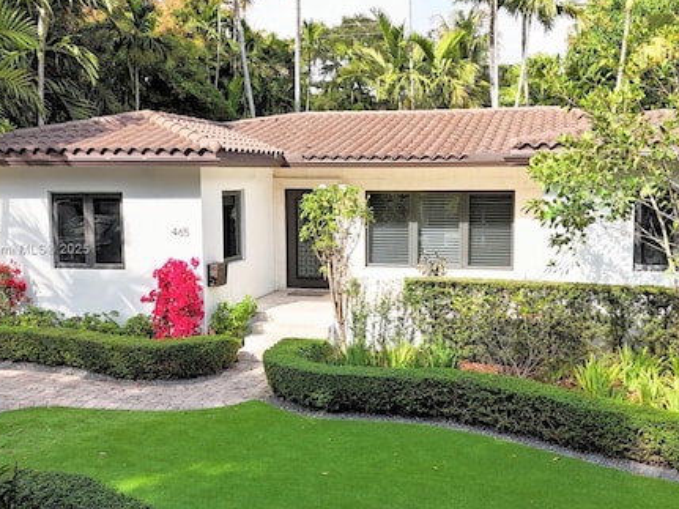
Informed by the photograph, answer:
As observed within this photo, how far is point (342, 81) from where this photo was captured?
3667 cm

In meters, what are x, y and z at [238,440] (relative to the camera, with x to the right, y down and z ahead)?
(-1.14, 2.13, 7.85)

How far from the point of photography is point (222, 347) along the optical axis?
10827 millimetres

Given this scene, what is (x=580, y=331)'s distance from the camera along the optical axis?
9.28m

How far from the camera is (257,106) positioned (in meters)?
34.9

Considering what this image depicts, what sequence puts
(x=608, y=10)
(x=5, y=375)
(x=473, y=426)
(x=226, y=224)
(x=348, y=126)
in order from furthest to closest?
(x=608, y=10) > (x=348, y=126) > (x=226, y=224) > (x=5, y=375) > (x=473, y=426)

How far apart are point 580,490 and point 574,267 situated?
16.9 feet

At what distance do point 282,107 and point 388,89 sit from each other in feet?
29.2

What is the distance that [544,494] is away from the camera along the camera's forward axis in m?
6.22

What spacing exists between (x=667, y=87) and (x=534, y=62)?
26459 millimetres

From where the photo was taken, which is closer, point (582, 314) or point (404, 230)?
point (582, 314)

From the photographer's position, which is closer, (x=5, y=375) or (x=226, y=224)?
(x=5, y=375)

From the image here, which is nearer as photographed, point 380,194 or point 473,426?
point 473,426

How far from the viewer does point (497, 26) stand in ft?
89.2

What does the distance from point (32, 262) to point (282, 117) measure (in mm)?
7843

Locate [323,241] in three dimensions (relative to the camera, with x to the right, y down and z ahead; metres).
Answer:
(-0.23, -0.19, 10.20)

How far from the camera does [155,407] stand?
943 cm

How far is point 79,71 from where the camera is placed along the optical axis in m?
20.1

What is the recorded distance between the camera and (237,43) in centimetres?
3401

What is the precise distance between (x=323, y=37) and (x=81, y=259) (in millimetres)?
32769

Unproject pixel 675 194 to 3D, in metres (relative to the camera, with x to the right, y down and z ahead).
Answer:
(3.92, -0.70, 7.61)

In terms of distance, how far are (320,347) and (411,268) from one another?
4215mm

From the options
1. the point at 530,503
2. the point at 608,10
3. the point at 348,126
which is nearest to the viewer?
the point at 530,503
